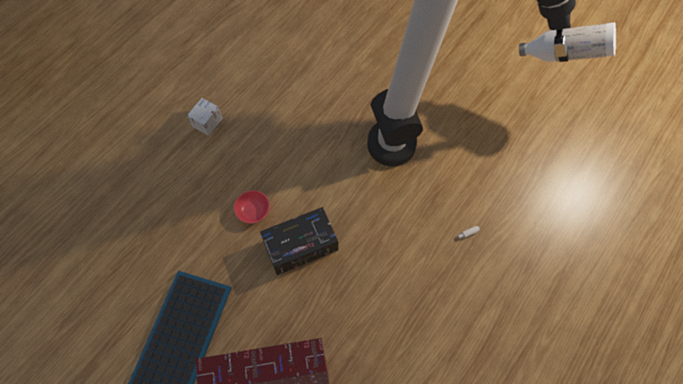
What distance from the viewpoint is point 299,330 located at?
3.922 ft

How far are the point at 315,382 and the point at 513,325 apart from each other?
47.1 cm

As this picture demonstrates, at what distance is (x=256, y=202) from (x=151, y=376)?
44.7 centimetres

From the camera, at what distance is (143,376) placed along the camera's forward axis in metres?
1.142

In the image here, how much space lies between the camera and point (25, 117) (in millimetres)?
1421

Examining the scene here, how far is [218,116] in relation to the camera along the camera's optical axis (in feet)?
4.573

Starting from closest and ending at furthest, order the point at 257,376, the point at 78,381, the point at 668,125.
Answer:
the point at 257,376, the point at 78,381, the point at 668,125

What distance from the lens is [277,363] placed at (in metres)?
0.881

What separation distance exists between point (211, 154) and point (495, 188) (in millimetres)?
716

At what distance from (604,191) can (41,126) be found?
143.8 centimetres

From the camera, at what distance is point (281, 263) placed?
119.0cm

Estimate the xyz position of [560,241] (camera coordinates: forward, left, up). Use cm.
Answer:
(128.1, -51.7, -11.6)

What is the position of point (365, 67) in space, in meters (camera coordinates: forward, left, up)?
(1.488, -0.066, 0.342)

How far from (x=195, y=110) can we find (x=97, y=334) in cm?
57.2

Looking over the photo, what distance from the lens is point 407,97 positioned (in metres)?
1.134

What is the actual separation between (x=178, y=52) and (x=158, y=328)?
76.0 cm

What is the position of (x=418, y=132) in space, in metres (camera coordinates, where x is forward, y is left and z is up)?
(1.256, -0.179, 0.137)

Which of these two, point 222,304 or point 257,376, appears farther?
point 222,304

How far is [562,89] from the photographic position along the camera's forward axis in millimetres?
1458

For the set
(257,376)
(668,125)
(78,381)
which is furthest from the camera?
(668,125)

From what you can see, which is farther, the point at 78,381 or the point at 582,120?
the point at 582,120

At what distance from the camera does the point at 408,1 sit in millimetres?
1586
